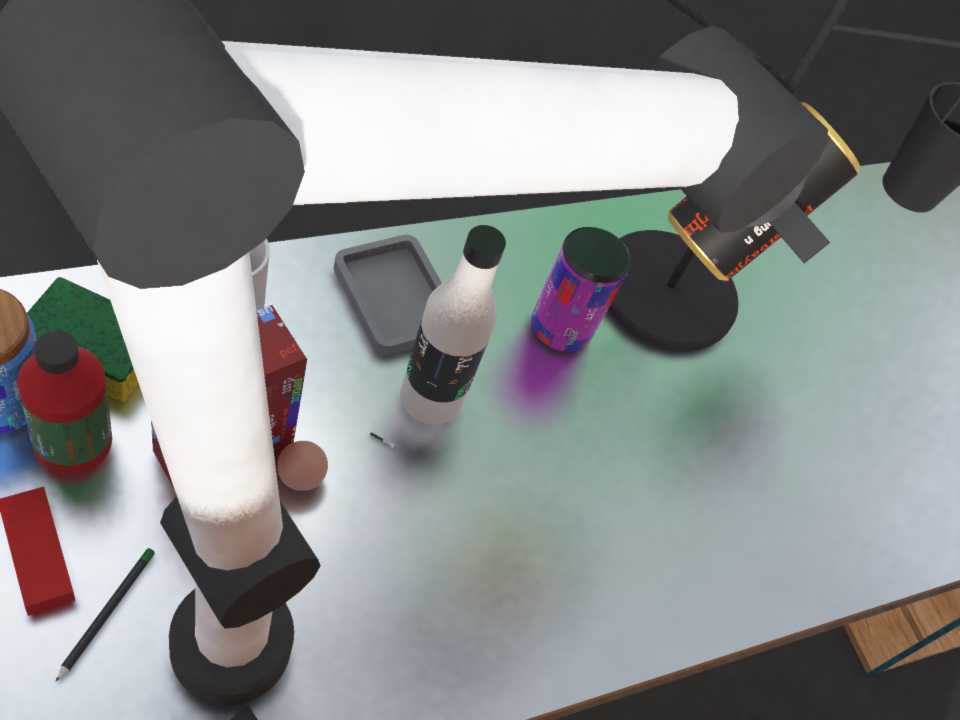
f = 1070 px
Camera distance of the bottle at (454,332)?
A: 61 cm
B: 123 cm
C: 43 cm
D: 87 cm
D
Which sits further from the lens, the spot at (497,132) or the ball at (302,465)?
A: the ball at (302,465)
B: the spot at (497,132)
A
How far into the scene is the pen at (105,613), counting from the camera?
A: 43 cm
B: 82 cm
B
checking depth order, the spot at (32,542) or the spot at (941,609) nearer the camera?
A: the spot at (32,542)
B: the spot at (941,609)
A
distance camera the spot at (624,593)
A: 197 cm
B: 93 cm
B
